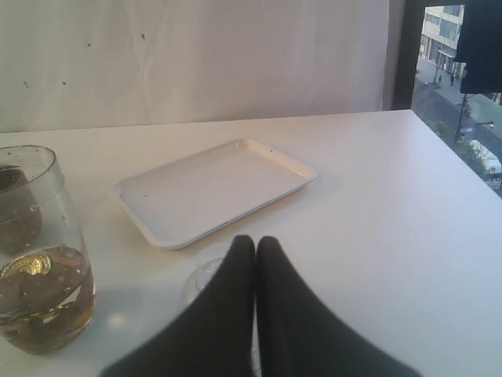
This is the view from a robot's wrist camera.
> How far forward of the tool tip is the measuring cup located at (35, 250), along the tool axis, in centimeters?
13.6
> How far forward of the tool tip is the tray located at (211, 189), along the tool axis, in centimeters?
37.9
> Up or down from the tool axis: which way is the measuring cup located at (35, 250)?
down
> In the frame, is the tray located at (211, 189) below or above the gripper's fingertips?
above
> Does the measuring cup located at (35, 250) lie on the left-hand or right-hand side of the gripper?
left
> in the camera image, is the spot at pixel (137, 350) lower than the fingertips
yes
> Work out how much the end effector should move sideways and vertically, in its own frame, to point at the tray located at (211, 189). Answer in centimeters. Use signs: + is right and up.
[-4.9, -13.2]
